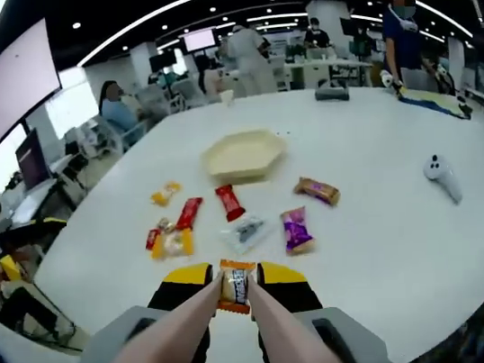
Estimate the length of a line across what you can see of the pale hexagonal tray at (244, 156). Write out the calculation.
Physical size ≈ 20.4 cm
Edges: (202, 164), (285, 149)
Size in pixels = √((285 − 202)² + (164 − 149)²) = 84 px
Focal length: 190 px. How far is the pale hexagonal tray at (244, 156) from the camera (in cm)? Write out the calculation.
Depth = focal length × physical size ÷ size in pixels = 190 × 20.4 ÷ 84 = 46.1 cm
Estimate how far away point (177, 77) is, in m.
3.547
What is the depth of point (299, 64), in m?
2.386
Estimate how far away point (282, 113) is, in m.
0.706
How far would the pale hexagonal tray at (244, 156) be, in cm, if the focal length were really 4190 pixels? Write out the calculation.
Depth = focal length × physical size ÷ size in pixels = 4190 × 20.4 ÷ 84 = 1017.6 cm
